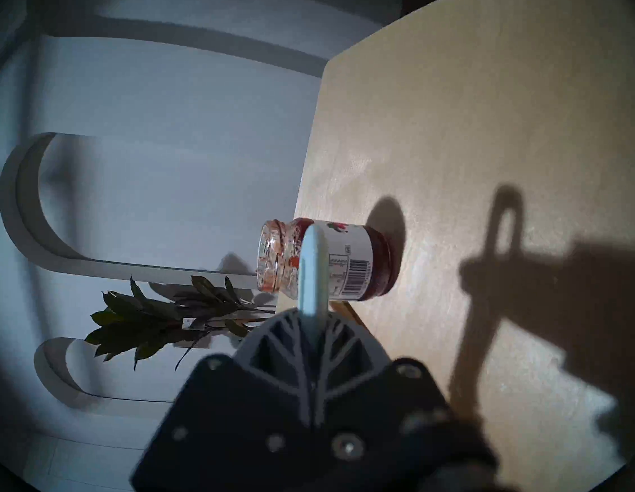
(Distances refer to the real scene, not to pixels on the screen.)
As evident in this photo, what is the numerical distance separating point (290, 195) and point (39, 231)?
164.2cm

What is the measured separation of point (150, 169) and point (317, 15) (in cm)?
132.6

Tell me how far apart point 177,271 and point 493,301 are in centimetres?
189.1

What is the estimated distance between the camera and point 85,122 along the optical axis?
114.3 centimetres

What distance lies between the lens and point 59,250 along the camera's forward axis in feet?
4.889

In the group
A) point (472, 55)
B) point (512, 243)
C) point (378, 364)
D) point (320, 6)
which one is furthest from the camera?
point (320, 6)

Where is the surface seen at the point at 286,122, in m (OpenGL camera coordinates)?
(-0.165, 0.663, -1.420)

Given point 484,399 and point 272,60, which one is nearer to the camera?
point 484,399

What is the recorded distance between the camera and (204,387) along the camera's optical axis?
0.067 meters

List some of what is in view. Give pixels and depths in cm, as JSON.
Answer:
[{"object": "knife", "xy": [311, 267], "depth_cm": 9.8}, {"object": "open jam jar", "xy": [344, 264], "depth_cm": 17.6}]

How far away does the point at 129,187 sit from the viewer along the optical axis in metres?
1.490

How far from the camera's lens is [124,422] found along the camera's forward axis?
1.891m

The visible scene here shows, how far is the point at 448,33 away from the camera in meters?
0.152

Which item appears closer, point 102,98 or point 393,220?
point 393,220

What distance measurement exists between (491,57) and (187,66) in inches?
59.15

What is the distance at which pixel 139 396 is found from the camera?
6.740 feet

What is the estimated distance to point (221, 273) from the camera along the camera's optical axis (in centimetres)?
185.4

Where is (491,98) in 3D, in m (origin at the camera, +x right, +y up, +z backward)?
(0.089, 0.075, -0.126)
